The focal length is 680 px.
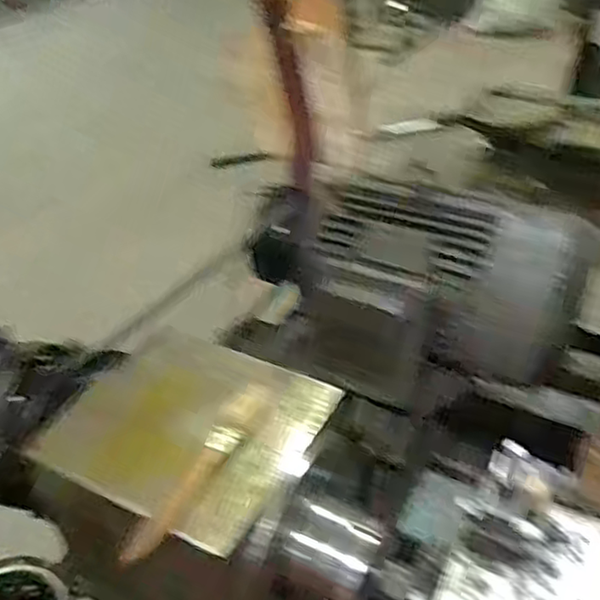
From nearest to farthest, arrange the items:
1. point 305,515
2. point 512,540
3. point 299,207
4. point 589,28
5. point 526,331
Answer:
point 305,515
point 512,540
point 526,331
point 299,207
point 589,28

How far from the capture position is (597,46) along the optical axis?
99.14 inches

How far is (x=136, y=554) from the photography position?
0.409 m

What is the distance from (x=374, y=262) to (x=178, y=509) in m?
0.361

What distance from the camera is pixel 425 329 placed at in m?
0.691

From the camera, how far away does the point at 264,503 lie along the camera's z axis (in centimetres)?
43.7

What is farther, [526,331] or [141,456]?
[526,331]

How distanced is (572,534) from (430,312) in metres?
0.249

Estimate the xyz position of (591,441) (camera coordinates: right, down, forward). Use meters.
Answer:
(0.259, 0.125, 0.617)

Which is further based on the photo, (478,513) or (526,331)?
(526,331)

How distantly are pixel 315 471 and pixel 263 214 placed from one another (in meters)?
0.405

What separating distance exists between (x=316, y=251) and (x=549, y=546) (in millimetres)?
353

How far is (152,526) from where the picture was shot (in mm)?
425

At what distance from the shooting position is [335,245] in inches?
28.36

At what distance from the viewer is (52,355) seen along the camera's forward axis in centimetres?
62.9

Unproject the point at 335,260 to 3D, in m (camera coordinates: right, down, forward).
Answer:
(0.037, -0.042, 0.715)

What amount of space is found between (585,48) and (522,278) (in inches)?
90.13

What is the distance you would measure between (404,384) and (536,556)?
228 mm

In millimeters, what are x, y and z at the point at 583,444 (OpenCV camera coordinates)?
(252, 128, 619)

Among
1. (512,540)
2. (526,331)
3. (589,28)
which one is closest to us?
(512,540)

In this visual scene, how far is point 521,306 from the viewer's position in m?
0.674

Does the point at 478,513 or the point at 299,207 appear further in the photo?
the point at 299,207

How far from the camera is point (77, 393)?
53.1cm
